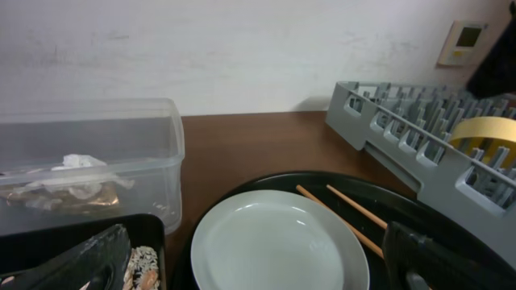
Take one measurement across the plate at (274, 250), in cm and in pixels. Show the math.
Real span ≈ 19.1 cm
Opposite edges: (192, 240), (358, 240)
Apparent span = 358 − 192 = 166 px
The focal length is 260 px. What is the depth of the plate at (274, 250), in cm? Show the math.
Distance from the camera = focal length × real span ÷ apparent span = 260 × 19.1 ÷ 166 = 29.9 cm
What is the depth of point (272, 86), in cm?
65.1
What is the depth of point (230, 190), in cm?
39.5
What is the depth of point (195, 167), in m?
0.44
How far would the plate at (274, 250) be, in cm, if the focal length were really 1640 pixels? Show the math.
Distance from the camera = focal length × real span ÷ apparent span = 1640 × 19.1 ÷ 166 = 188.7 cm
